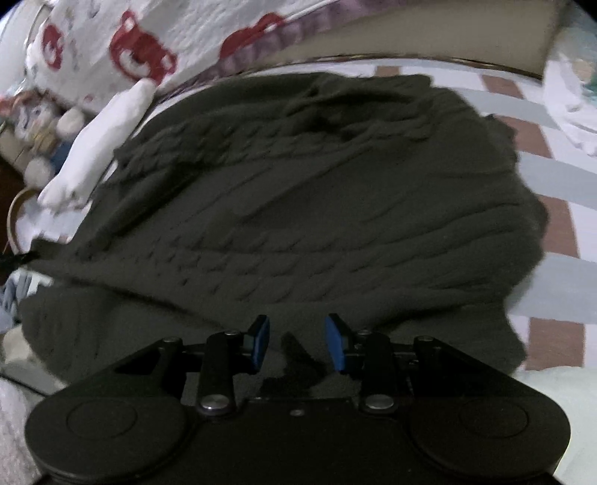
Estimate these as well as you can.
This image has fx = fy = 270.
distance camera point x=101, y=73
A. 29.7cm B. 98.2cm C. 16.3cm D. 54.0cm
D
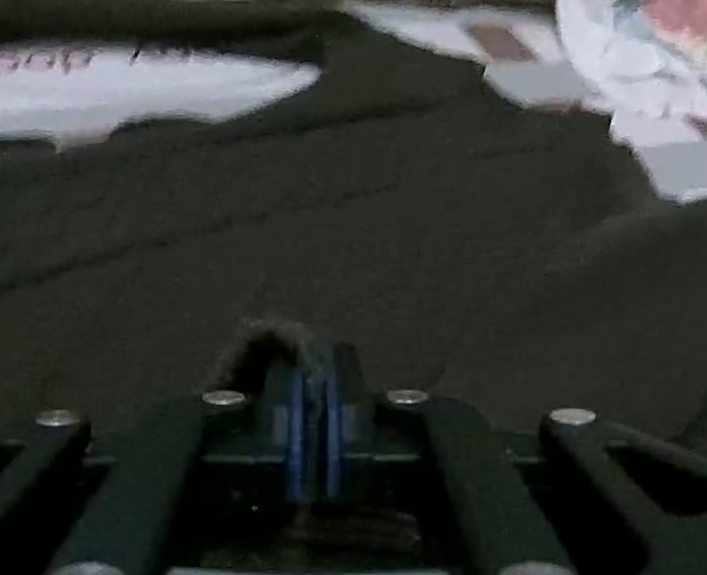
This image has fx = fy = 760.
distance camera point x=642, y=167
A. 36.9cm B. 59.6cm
B
